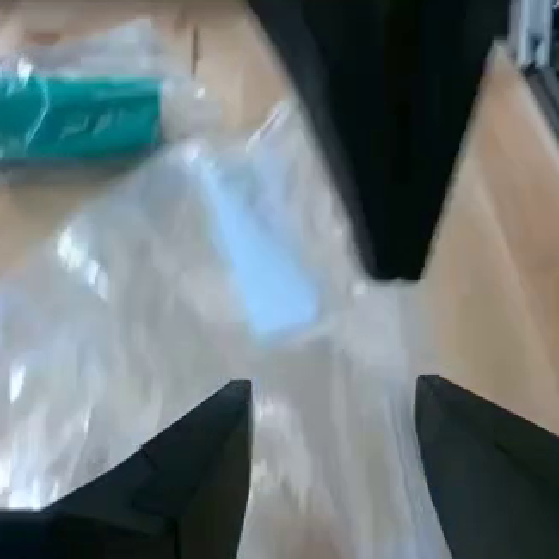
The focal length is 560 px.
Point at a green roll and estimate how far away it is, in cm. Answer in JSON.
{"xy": [35, 117], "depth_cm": 26.8}
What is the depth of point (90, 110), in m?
0.277
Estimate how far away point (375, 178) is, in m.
0.098
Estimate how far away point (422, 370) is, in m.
0.230
